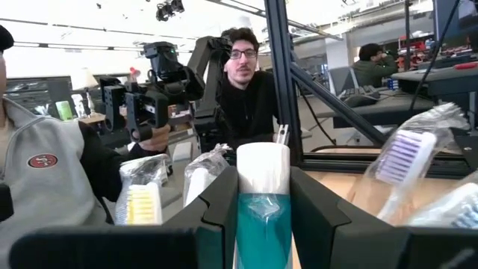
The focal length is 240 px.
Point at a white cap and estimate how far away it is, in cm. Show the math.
Location: (263, 157)
Endpoints: (237, 168), (289, 168)
Apparent size = 289 - 237 = 52 px
Real size: about 2.1 cm
Depth = focal length * real size / apparent size = 240 * 2.1 / 52 = 9.7 cm
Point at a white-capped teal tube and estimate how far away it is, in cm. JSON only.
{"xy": [264, 228], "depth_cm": 8.6}
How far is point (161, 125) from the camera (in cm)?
42.7
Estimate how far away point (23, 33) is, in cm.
317.5
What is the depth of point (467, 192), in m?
0.086
